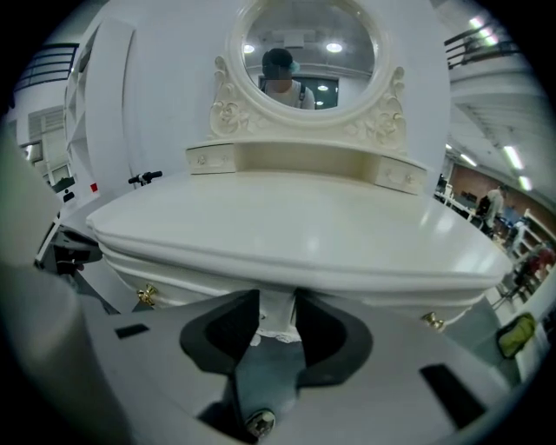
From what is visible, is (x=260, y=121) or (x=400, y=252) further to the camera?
(x=260, y=121)

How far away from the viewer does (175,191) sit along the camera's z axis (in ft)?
0.630

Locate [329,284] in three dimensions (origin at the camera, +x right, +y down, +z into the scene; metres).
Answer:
(0.033, 0.039, 0.078)

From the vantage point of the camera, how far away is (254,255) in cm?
8.7

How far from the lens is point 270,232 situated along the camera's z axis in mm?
108

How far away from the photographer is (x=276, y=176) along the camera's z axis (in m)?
0.295

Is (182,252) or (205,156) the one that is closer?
(182,252)

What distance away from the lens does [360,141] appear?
324 millimetres

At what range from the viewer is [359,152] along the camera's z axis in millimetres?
336

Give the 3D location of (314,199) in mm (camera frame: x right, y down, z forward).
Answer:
(44, -32, 158)

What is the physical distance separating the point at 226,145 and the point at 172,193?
0.196 m

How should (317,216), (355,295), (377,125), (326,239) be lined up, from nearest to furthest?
(355,295), (326,239), (317,216), (377,125)

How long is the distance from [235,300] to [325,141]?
33.3 cm

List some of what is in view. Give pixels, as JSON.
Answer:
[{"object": "oval mirror", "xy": [308, 53]}]

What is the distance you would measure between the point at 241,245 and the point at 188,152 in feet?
1.320

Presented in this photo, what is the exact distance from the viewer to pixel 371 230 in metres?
0.116

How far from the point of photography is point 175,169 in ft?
1.628

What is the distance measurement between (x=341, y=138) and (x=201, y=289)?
475mm
